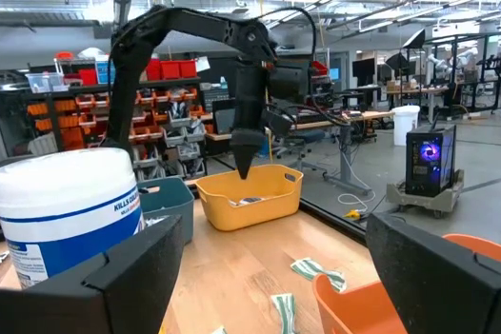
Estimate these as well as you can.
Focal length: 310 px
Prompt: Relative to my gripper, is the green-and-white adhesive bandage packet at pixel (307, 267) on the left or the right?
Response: right

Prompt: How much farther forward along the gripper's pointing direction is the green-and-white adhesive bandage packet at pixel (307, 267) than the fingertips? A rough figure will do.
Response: 266 mm

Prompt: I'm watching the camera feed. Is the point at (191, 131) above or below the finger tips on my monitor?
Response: above

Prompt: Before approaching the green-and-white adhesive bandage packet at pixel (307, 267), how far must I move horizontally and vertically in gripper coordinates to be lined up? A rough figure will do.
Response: right by 78 mm and down by 223 mm

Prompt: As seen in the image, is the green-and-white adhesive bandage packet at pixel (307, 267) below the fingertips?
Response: yes

